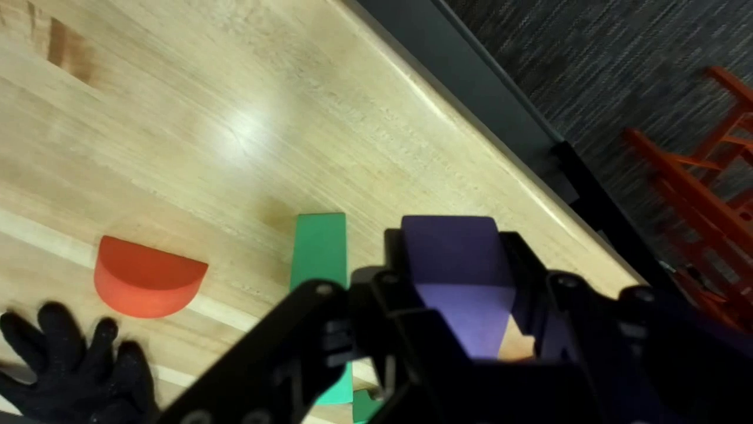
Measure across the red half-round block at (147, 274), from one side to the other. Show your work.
Physical size ≈ 5.3 cm
Edges: (136, 317), (155, 249)
Size in pixels = √((155 − 136)² + (317 − 249)²) = 71 px
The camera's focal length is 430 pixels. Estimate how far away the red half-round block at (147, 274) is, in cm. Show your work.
Distance from the camera = focal length × physical size / size in pixels = 430 × 5.3 / 71 = 32.1 cm
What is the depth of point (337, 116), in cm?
27.6
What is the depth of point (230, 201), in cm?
31.5
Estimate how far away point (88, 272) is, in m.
0.355
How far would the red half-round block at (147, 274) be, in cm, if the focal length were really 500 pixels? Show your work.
Distance from the camera = focal length × physical size / size in pixels = 500 × 5.3 / 71 = 37.3 cm
